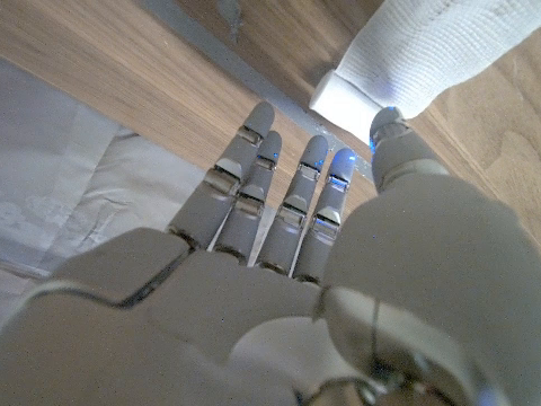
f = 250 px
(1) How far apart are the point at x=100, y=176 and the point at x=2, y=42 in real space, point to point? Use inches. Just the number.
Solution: 5.6
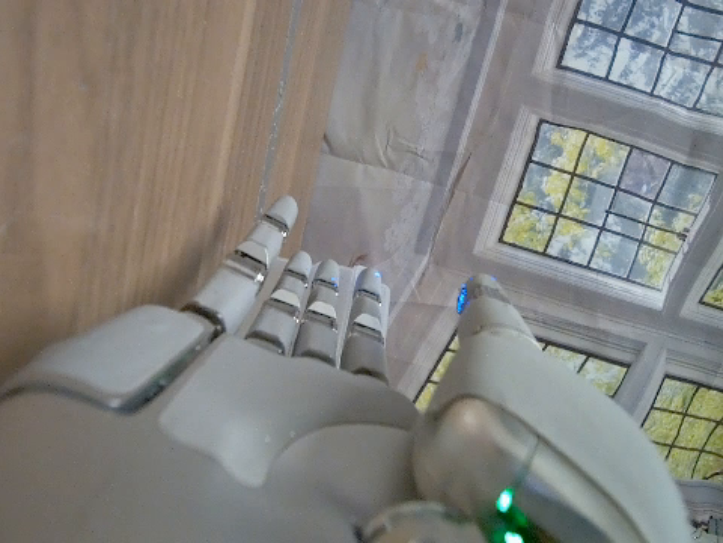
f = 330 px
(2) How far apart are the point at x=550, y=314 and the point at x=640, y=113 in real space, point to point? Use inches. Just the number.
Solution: 11.0
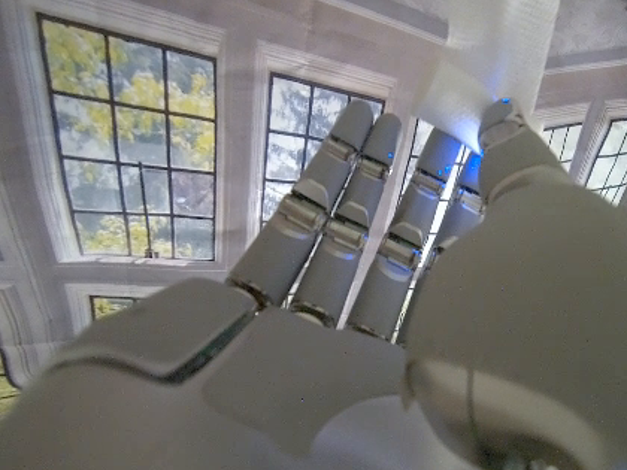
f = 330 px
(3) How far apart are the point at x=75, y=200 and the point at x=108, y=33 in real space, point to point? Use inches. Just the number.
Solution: 7.5
